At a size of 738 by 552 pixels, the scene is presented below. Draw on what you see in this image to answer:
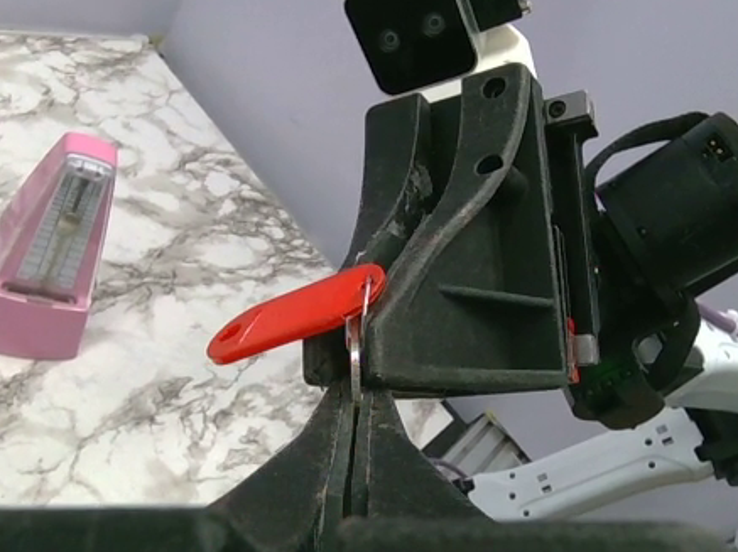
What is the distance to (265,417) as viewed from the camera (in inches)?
27.13

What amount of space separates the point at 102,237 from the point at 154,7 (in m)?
0.58

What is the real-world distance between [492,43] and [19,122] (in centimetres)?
67.0

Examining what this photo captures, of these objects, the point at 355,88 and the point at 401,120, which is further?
the point at 355,88

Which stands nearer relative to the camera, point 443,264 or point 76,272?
point 443,264

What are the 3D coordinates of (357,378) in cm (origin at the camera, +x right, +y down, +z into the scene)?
(-0.2, 2.1, 13.2)

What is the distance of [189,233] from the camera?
2.616ft

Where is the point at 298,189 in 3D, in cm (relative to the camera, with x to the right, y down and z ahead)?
(-10.2, -12.4, 97.4)

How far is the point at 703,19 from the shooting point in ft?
2.15

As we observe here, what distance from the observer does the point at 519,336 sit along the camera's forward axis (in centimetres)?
18.6

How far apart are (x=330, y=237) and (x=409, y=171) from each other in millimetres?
762

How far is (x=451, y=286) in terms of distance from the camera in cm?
16.2

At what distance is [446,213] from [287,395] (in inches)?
22.89

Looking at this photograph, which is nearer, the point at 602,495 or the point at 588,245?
the point at 588,245

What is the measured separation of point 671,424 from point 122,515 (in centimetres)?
55.7

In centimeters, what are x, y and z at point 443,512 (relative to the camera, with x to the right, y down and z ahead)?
(0.9, 2.8, 7.7)

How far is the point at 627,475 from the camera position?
1.693 ft

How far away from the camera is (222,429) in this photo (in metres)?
0.65

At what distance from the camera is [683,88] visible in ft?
2.23

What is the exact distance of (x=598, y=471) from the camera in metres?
0.53

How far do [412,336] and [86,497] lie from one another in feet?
1.60

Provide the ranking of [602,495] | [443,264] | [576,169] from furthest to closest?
[602,495], [576,169], [443,264]

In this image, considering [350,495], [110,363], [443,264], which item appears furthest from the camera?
[110,363]
